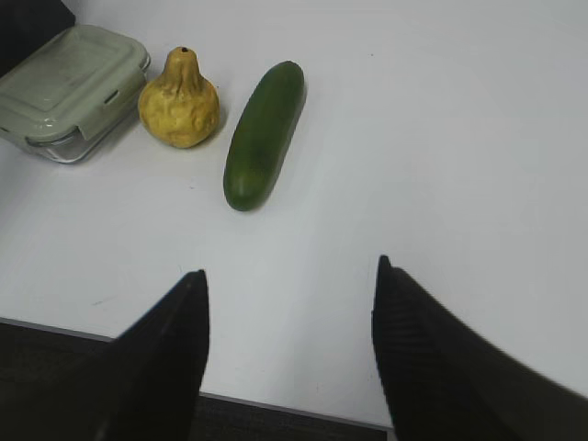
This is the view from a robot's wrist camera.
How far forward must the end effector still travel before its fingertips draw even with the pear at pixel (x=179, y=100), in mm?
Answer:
302 millimetres
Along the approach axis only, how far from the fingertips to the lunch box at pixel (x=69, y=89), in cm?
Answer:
31.1 centimetres
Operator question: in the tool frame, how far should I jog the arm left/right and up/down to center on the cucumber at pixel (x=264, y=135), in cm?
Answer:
Left by 1.9 centimetres and down by 3.7 centimetres
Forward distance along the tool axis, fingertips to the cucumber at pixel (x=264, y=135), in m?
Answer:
0.290 metres
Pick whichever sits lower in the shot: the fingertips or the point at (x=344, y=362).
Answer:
The point at (x=344, y=362)
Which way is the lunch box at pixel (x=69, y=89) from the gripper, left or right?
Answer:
Left
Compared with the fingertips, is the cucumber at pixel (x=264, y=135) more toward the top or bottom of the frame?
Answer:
Top
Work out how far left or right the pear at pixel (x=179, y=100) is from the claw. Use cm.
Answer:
Left by 9.3 centimetres
